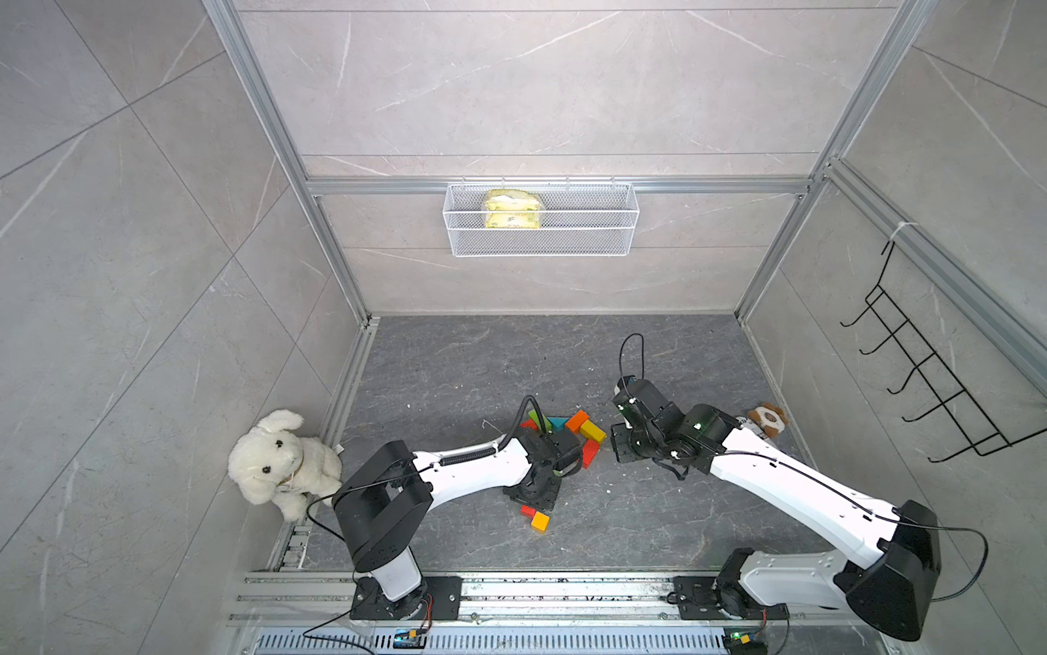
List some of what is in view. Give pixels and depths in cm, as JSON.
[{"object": "aluminium base rail", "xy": [286, 613], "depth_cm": 73.6}]
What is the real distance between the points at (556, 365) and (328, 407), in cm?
63.6
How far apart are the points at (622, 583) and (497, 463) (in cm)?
43.2
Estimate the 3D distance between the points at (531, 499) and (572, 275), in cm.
66.0
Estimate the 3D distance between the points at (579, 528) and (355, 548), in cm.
51.6
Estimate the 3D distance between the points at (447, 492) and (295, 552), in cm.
57.6
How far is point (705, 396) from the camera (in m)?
1.050
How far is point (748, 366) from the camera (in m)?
1.115
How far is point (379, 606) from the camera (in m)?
0.742
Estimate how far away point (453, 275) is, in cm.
115.4
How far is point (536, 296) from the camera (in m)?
1.215
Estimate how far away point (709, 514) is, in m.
0.856
